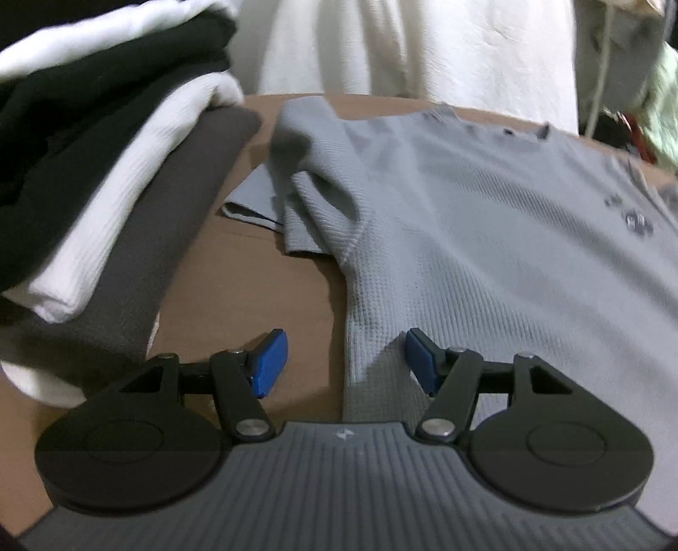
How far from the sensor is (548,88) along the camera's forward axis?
0.535 m

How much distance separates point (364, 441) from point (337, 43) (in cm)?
79.1

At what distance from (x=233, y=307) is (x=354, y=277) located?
6.9cm

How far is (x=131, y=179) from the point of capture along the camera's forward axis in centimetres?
12.9

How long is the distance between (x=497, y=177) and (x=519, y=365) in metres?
0.231

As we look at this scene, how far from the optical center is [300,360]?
147 millimetres

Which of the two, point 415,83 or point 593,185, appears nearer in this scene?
point 593,185

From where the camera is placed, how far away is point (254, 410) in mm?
70

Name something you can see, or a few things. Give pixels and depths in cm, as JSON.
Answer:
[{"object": "grey T-shirt", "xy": [487, 237], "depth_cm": 20.7}]

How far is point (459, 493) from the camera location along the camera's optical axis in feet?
0.142

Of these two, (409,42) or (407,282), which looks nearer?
(407,282)

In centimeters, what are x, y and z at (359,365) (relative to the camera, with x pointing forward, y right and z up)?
(14.1, 0.7, -4.0)

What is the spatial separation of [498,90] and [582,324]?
65.0cm

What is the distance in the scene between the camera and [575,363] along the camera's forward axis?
0.136m

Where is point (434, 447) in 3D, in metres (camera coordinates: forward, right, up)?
(0.057, 0.019, -0.036)

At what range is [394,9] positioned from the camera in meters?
0.499

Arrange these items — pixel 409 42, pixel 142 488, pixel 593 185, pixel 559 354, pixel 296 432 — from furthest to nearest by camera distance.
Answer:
1. pixel 409 42
2. pixel 593 185
3. pixel 559 354
4. pixel 296 432
5. pixel 142 488

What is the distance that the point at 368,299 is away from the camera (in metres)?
0.161
